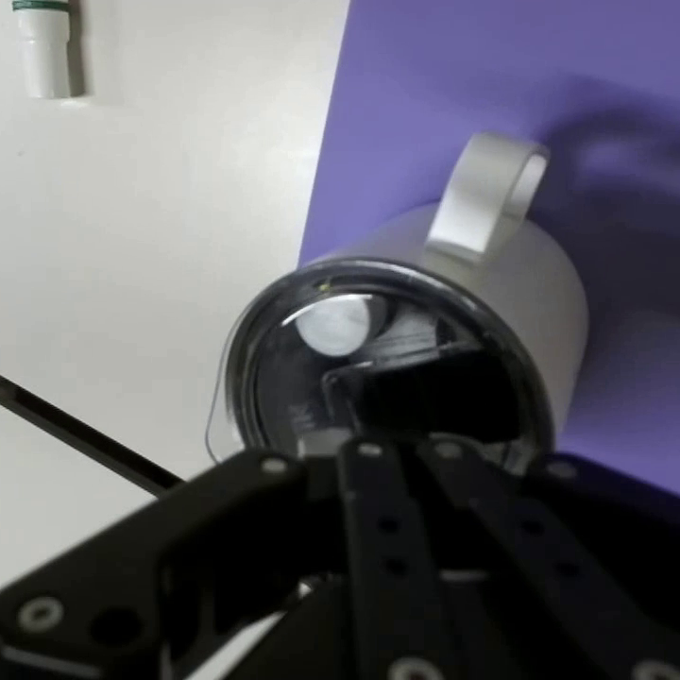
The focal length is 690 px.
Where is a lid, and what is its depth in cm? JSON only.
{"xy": [370, 350], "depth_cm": 17.0}
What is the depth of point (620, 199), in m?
0.219
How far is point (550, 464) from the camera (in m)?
0.122
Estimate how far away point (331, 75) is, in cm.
25.2
